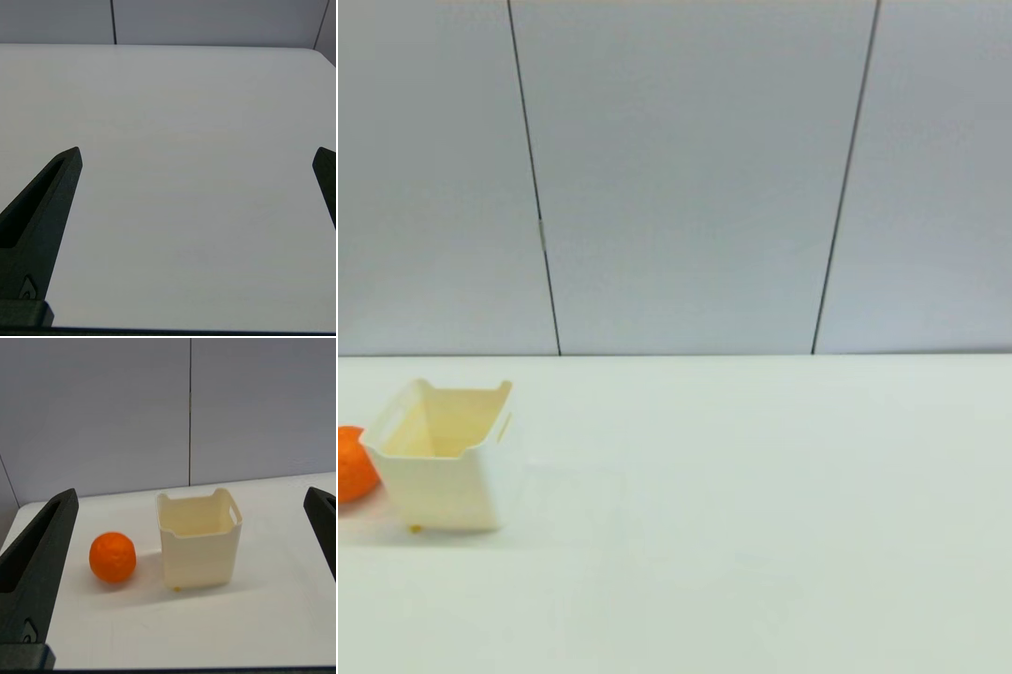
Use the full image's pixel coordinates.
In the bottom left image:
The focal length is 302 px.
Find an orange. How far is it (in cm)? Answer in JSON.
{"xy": [112, 557], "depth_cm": 45.1}
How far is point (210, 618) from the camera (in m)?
0.43
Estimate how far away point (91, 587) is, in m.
0.48
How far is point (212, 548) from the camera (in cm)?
42.6
